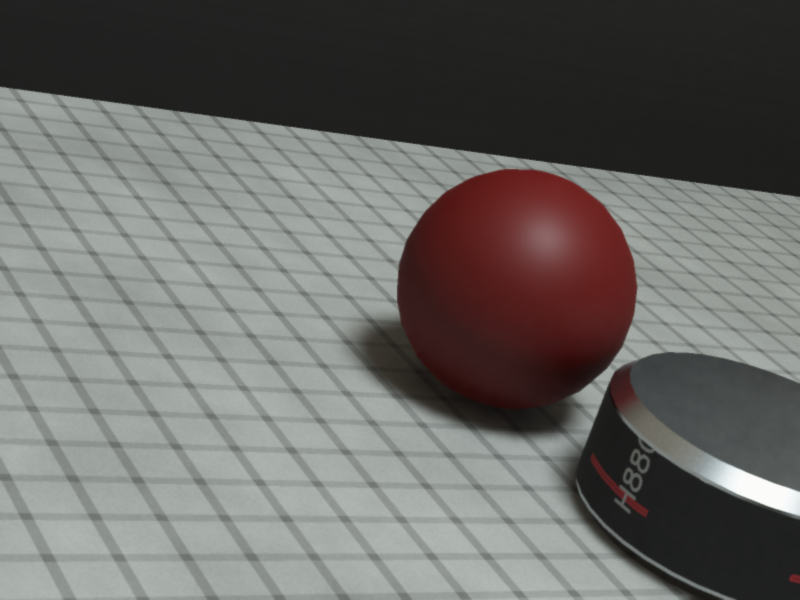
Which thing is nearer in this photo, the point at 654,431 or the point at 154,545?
the point at 154,545

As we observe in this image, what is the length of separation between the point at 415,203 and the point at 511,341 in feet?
0.626

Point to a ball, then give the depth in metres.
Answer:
(516, 288), 0.478 metres

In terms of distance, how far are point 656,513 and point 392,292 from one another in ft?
0.508

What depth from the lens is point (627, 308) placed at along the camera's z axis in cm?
49.6

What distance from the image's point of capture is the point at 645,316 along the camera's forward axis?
628 mm

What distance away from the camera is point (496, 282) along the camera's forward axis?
0.479 meters

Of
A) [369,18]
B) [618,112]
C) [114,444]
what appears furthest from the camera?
[618,112]

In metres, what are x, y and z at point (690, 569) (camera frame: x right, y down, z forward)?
(0.070, 0.065, 0.443)

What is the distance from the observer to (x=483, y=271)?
48.0 centimetres

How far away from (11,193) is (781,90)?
505 millimetres

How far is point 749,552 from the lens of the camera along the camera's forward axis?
438 millimetres

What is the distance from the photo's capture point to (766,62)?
93.0 cm

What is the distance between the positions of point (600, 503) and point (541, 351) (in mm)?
45

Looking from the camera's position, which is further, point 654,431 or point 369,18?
point 369,18

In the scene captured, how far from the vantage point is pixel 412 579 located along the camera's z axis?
1.359 feet

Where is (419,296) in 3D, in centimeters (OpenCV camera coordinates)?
(0.5, -0.1, 49.2)

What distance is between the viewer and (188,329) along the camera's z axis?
0.503 m
